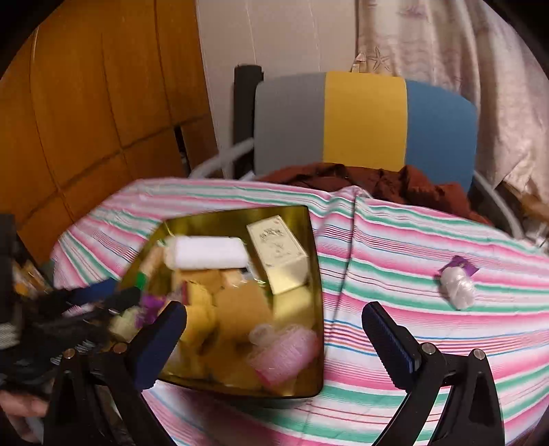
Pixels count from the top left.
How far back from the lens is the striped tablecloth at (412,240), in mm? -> Maybe 323 mm.
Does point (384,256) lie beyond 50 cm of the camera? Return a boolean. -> false
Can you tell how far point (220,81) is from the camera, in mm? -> Estimated at 1129 mm.
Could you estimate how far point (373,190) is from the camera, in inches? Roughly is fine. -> Depth: 29 in.
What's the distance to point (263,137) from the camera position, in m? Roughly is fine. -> Roughly 1.00 m.
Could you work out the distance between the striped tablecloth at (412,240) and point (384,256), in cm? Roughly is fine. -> It comes to 8 cm.
